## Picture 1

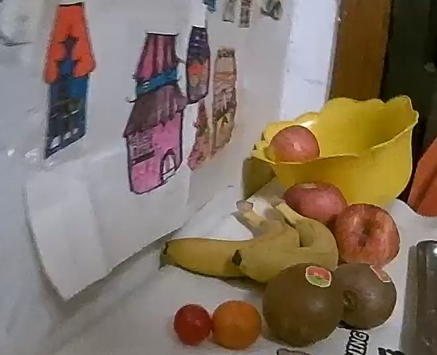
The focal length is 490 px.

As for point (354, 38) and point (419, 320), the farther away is point (354, 38).
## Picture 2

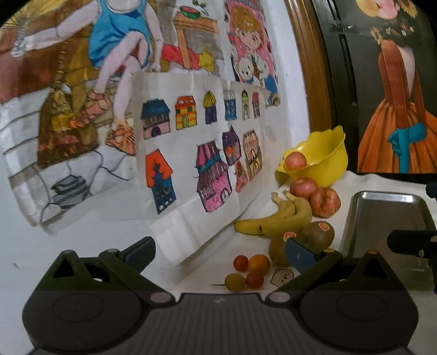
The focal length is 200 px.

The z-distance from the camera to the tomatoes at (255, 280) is 25.2 cm.
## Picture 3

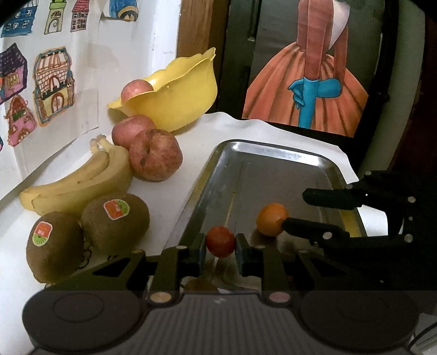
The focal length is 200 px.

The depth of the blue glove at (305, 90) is 66.6 cm.
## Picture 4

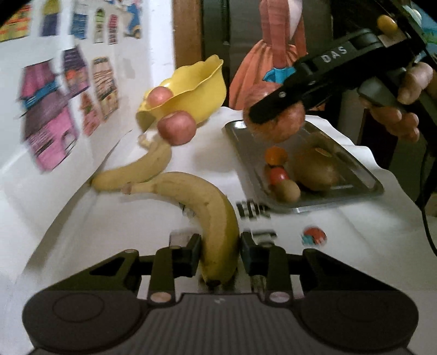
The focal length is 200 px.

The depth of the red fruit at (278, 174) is 23.8 cm.
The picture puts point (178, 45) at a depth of 45.4 cm.
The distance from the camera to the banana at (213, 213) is 15.0 cm.
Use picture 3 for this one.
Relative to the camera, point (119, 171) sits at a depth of 20.7 cm.
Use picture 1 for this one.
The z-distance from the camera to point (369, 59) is 70.2 cm.
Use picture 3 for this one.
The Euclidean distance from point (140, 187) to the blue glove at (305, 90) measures 71.9 cm.
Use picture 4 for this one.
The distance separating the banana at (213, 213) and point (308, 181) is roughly 13.5 cm.
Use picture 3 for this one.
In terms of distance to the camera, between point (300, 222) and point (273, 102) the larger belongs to point (273, 102).
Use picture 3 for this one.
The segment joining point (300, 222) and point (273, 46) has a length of 66.7 cm.
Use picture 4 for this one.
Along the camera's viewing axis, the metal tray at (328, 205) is 20.5 cm out.
